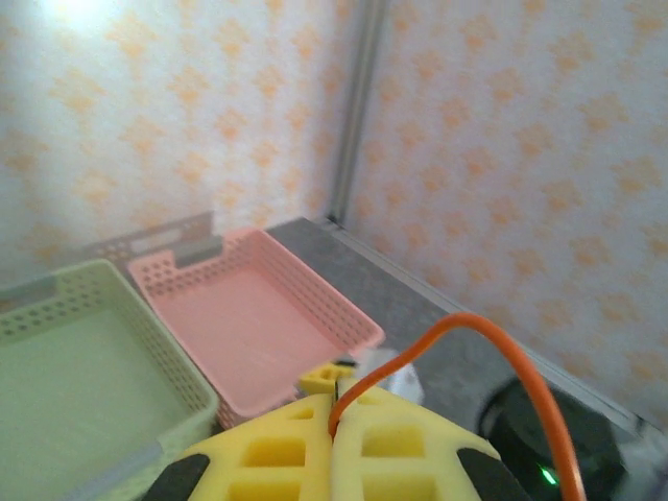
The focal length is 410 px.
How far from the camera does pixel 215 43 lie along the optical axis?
57.0 cm

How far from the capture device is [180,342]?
45.0 centimetres

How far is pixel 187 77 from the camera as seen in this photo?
56.6 cm

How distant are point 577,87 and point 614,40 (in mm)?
63

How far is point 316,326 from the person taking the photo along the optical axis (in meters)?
0.605

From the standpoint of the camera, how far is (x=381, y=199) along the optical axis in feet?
2.821

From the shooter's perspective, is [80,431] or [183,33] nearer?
[80,431]

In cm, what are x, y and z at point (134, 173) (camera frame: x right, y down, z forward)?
(-27.7, -11.0, 58.0)

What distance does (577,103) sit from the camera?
0.560 metres

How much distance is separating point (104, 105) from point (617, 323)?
77.5 centimetres

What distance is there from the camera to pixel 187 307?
605 mm

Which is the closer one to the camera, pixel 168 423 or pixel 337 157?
pixel 168 423

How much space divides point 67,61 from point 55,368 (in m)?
0.358

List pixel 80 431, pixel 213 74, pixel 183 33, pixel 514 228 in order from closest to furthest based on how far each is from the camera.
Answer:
pixel 80 431 < pixel 183 33 < pixel 213 74 < pixel 514 228

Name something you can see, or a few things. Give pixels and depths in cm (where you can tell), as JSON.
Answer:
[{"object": "pink basket", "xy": [261, 313], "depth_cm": 61.9}, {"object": "green basket", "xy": [73, 387], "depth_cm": 47.0}, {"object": "orange cable", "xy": [518, 368]}]

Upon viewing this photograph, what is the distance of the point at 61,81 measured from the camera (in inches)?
18.33

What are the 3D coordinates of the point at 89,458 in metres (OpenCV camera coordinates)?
(-0.241, 0.209, 0.409)

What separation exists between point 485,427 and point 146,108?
542 millimetres
